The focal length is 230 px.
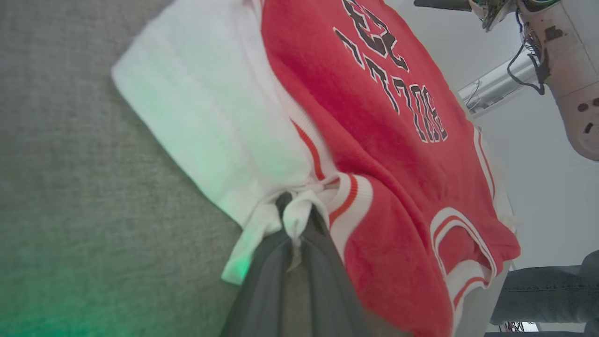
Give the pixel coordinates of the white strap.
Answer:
[294, 216]

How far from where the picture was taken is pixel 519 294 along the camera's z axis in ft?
1.575

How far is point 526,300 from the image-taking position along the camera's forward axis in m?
0.468
